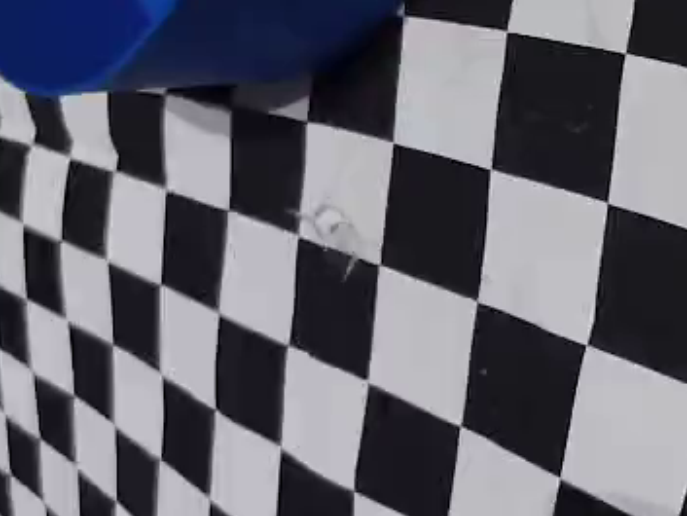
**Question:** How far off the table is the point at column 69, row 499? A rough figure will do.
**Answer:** Approx. 0 inches.

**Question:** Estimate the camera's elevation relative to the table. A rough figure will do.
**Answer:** Approx. 5 inches.

